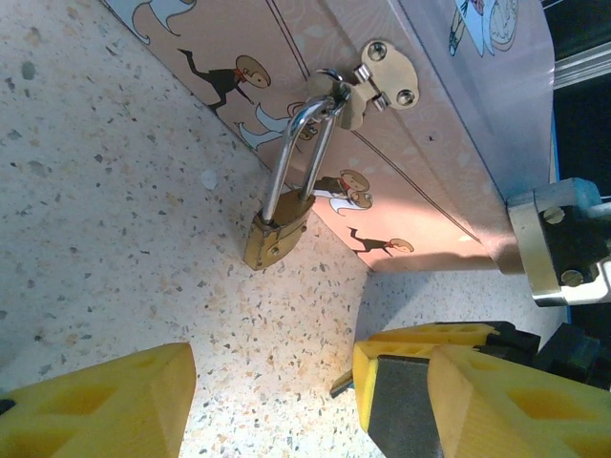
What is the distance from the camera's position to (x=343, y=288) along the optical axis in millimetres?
197

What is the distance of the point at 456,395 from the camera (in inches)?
3.03

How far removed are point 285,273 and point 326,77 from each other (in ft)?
0.294

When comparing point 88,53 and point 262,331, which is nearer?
point 88,53

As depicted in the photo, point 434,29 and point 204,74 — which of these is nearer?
point 434,29

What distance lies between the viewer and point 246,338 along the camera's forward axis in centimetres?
15.0

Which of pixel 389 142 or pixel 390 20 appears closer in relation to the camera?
pixel 390 20

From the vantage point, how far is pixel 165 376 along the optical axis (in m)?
0.078

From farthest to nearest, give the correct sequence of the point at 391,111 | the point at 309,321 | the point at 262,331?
1. the point at 309,321
2. the point at 262,331
3. the point at 391,111

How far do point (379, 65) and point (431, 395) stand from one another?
0.088 m

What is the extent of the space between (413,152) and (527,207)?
43 millimetres

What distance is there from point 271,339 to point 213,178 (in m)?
0.072

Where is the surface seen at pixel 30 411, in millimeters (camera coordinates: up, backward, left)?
(-31, -61, 46)

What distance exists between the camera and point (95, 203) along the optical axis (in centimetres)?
11.6

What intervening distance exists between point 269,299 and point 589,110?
2.596 ft

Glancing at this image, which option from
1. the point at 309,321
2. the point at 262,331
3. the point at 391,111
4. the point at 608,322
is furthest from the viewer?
the point at 608,322

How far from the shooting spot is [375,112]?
4.57 inches

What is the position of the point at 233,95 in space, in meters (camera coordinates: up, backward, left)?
(0.049, -0.136, 0.026)

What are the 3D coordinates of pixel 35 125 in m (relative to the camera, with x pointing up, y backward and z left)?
(0.030, -0.107, 0.078)

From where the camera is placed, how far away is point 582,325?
0.628 m

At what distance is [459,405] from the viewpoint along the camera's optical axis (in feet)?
0.248

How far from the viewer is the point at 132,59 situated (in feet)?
0.422

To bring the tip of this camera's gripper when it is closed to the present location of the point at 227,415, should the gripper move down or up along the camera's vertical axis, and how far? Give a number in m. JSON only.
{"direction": "down", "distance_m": 0.037}

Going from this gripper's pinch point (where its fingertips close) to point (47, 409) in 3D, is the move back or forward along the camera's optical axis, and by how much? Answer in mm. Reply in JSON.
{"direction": "back", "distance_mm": 29}

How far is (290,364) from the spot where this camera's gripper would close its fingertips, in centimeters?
7.8

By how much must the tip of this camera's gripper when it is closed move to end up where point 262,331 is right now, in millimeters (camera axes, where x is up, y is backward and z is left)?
(-9, -63, 20)

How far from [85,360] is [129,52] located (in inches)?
4.04
